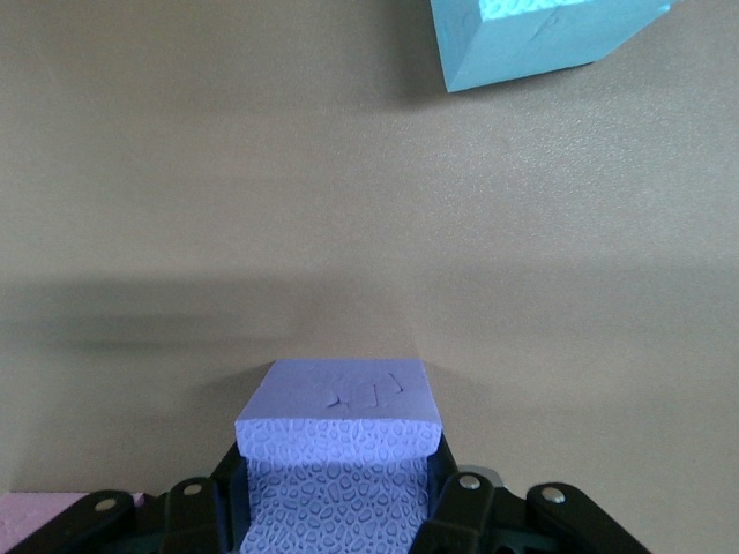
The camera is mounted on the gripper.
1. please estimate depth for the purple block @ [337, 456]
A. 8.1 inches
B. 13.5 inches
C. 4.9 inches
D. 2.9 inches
C.
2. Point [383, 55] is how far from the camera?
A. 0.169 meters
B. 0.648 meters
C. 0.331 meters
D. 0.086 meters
A.
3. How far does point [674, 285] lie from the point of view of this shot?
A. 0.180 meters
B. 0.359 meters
A.
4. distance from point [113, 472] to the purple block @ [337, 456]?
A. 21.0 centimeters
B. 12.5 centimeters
B.
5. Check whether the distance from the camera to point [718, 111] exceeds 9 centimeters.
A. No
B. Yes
B.
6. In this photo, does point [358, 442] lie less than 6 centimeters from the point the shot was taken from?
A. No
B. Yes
A.
